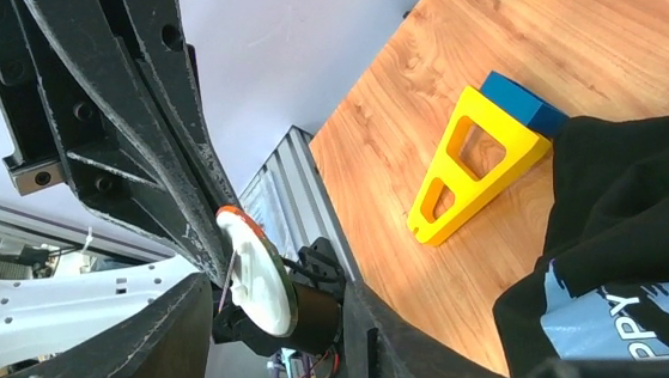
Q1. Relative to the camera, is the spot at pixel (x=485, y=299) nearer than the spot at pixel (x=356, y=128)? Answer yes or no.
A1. Yes

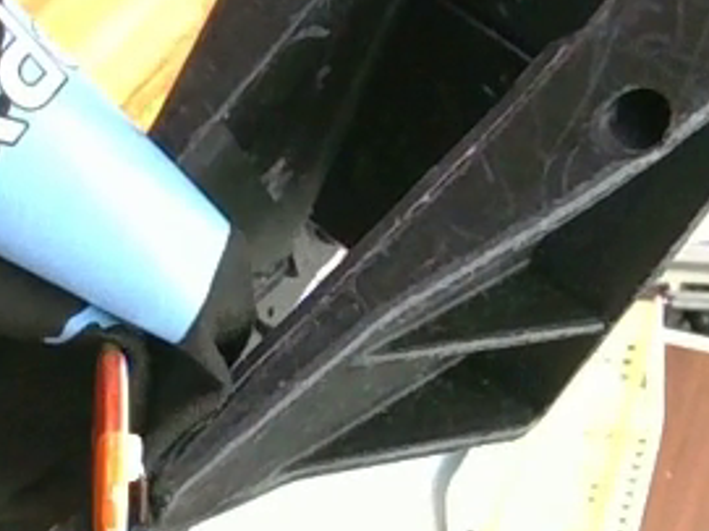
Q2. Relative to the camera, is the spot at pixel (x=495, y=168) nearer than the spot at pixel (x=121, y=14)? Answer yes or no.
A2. Yes

